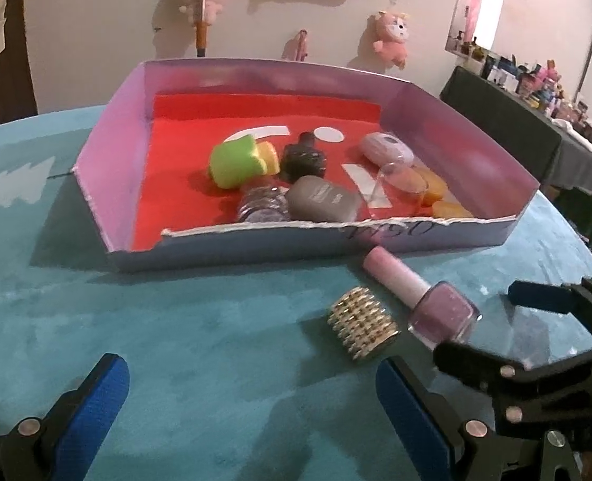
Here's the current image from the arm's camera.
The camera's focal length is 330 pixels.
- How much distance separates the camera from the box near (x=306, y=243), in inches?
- 6.8 inches.
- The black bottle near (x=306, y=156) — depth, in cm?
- 24.7 centimetres.
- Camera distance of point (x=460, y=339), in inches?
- 6.1 inches.
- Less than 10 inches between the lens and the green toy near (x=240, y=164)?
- Yes.
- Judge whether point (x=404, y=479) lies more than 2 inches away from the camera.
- Yes.
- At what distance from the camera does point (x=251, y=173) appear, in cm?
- 21.3 centimetres.
